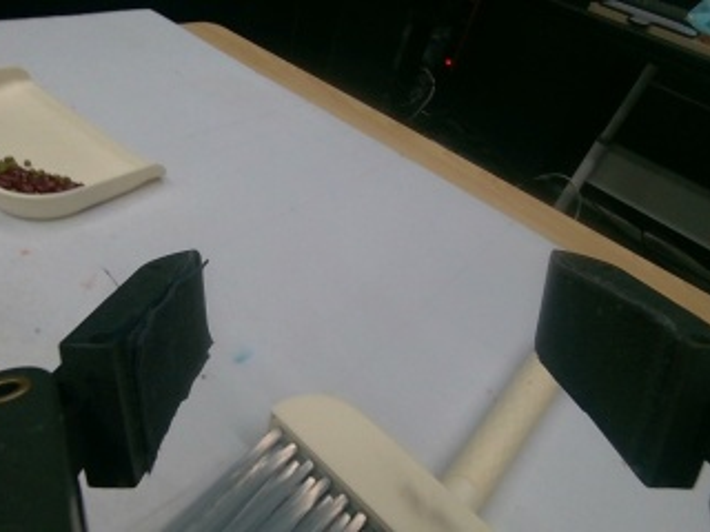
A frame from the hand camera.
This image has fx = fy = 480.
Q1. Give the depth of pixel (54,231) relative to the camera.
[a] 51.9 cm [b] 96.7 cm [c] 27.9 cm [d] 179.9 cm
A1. [c] 27.9 cm

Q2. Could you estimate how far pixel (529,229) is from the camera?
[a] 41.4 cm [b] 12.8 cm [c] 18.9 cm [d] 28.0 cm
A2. [a] 41.4 cm

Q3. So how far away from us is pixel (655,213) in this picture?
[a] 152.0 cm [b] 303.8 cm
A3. [a] 152.0 cm

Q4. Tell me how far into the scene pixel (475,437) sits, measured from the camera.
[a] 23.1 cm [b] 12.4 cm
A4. [a] 23.1 cm

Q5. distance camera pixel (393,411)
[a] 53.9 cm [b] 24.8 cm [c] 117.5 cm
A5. [b] 24.8 cm

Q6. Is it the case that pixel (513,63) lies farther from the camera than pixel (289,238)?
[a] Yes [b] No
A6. [a] Yes

